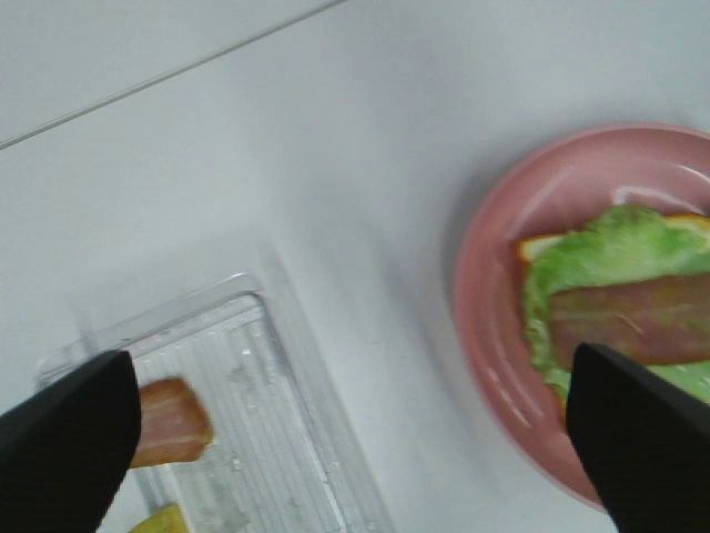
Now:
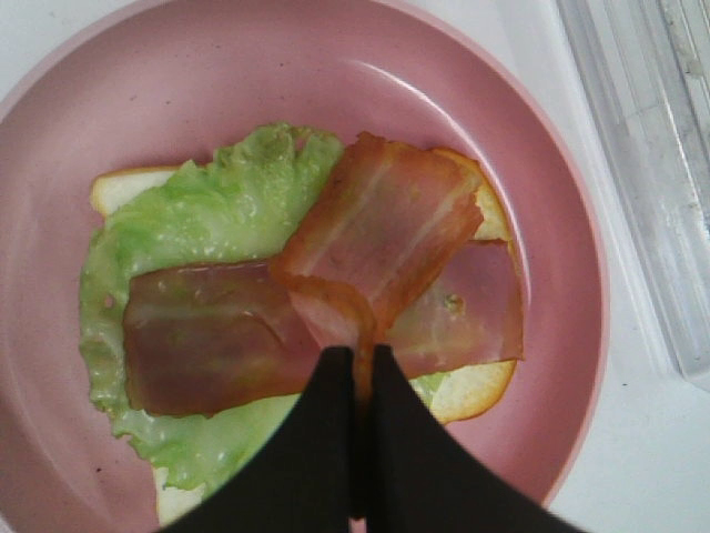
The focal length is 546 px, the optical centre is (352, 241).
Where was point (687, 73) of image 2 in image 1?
out of view
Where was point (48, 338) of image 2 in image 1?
[490, 333]
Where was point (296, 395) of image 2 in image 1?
[652, 366]
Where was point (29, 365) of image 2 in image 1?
[484, 347]
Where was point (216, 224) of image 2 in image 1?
[592, 265]
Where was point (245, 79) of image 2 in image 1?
[587, 181]
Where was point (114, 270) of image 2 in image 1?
[539, 291]
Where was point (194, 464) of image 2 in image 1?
hidden
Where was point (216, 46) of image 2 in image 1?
[573, 165]
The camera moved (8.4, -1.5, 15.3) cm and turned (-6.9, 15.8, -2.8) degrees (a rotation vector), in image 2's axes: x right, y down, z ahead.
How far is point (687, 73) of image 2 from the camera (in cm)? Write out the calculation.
In image 1: out of view, so can't triangulate
Depth ~ 23.1 cm
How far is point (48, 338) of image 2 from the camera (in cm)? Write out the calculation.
In image 1: (490, 333)
Lens distortion: small
Corrected for the turn = (490, 333) rotated by (6.9, -15.8, 2.8) degrees = (333, 267)
Shift in x = 333 - 48 = 285 px
Pixels from centre = 333 - 352 = -19 px
Depth = (focal length * move right - pixels from centre * move ahead) / shift = (546 * 8.4 - (-19) * 15.3) / 285 = (4586.4 - (-290.7)) / 285 = 4877.1 / 285 = 17.1 cm
